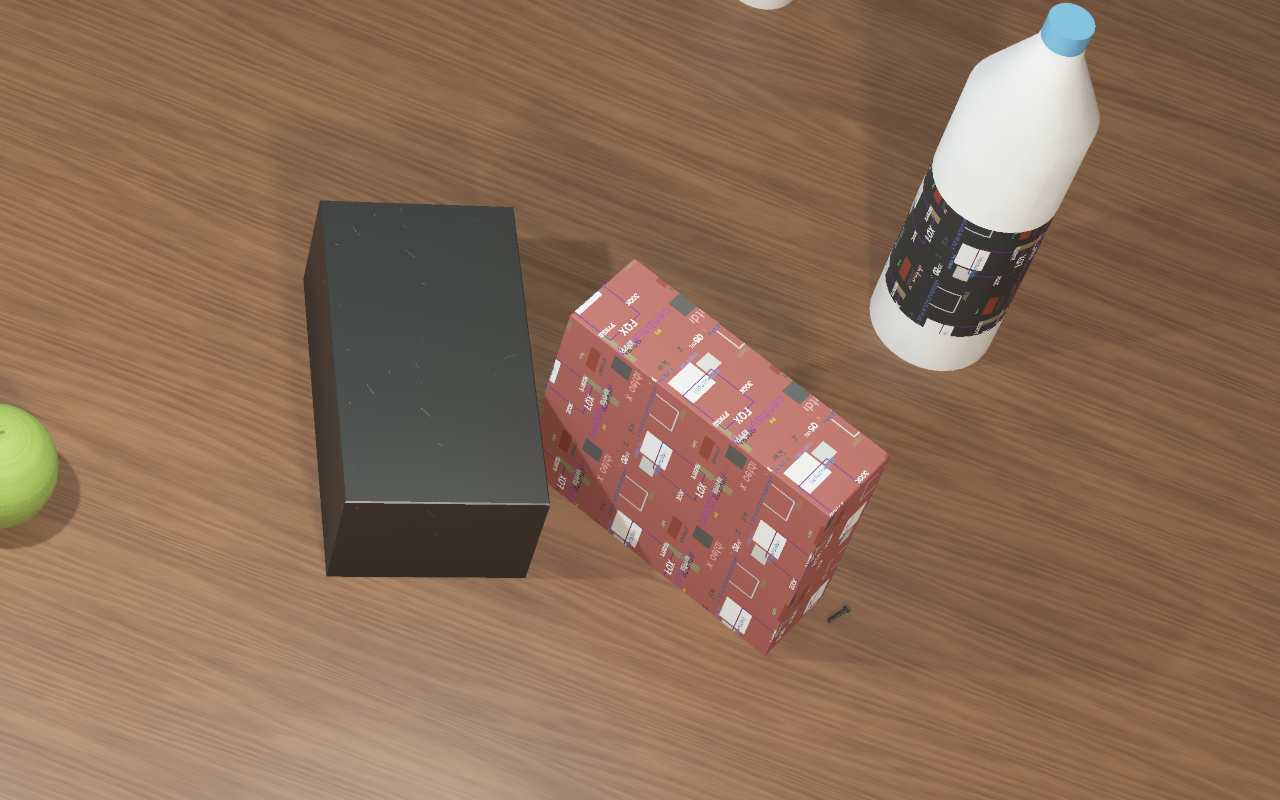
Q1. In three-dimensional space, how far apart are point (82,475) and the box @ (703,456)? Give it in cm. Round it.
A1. about 39 cm

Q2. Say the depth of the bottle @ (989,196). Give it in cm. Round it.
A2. about 209 cm

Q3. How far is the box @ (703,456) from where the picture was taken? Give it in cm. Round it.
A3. about 199 cm

